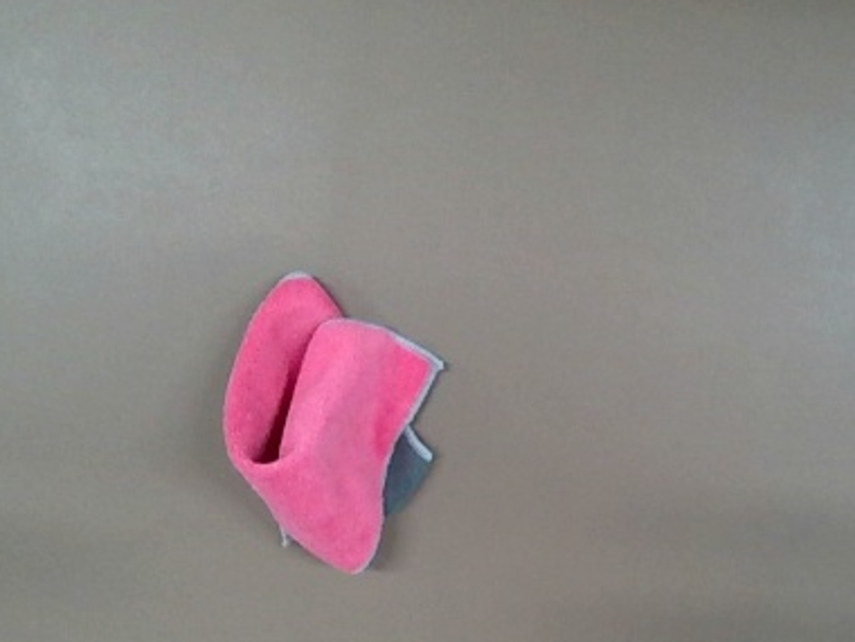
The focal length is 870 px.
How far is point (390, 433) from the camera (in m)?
0.567
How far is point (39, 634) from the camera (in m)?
0.591
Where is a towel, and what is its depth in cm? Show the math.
Position in the image: (329, 447)
Opposite edges: (233, 368), (417, 485)
Size in the image = sqrt((417 - 233)^2 + (485 - 368)^2) = 218 px
True size ≈ 14.0 cm
Distance from the camera = focal length * true size / size in the image = 870 * 14.0 / 218 = 55.9 cm
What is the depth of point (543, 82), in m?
0.544
